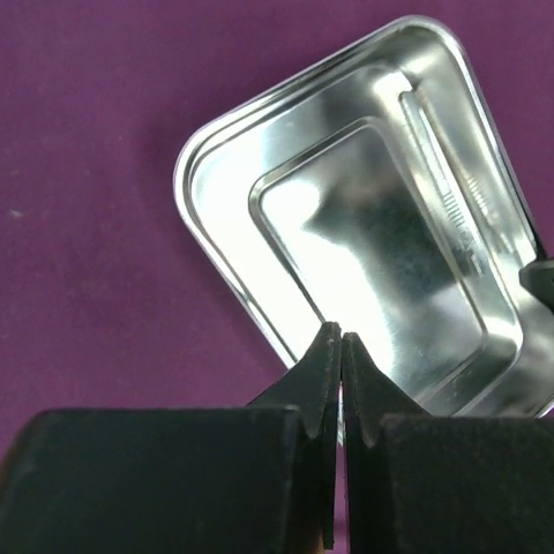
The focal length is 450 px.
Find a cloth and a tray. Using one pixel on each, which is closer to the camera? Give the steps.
Cloth: at (98, 306), depth ~ 21.8 cm
Tray: at (352, 199), depth ~ 25.9 cm
Comparison: 21.8 < 25.9
Closer to the camera: cloth
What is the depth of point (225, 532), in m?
0.03
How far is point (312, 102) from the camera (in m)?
0.24
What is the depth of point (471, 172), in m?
0.26
